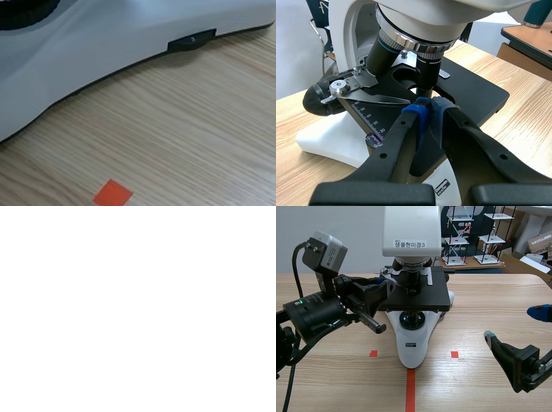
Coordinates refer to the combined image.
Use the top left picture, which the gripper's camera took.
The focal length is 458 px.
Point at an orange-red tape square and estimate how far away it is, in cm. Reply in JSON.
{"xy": [114, 197], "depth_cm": 30.3}
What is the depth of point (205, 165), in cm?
32.2
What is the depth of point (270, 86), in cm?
36.7
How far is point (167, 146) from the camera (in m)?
0.328
